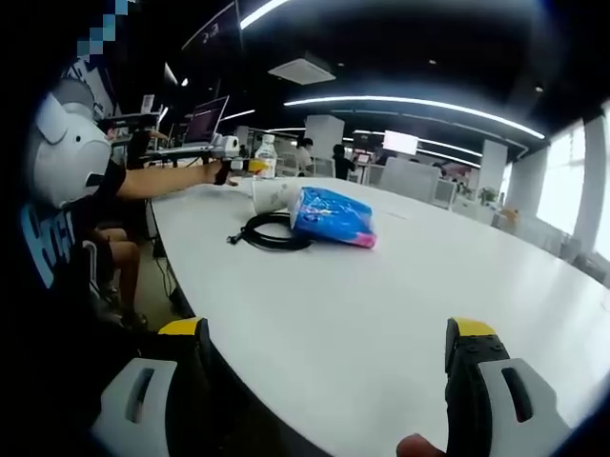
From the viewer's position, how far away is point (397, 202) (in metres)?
0.842

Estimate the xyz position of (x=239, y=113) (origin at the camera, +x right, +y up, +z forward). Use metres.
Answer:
(-2.387, 3.444, 4.721)

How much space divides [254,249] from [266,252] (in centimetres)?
1.8

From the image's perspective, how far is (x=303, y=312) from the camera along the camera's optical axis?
175 mm

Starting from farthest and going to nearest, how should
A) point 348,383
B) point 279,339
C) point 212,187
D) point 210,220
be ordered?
point 212,187 → point 210,220 → point 279,339 → point 348,383

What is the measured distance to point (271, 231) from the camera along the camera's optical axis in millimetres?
336

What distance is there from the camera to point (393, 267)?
283mm

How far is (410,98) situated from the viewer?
3.365 meters

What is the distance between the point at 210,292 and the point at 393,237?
0.350 metres

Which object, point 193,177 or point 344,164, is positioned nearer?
point 193,177

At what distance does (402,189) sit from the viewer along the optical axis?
4.851 ft

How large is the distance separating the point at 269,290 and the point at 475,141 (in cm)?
650.1

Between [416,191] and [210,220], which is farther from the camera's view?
[416,191]

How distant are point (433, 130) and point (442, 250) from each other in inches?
225.79

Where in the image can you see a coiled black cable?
[272, 231]

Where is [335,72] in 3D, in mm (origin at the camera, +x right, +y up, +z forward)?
(254, 3291, 3173)

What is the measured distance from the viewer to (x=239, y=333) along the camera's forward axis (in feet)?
0.452

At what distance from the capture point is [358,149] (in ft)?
14.581
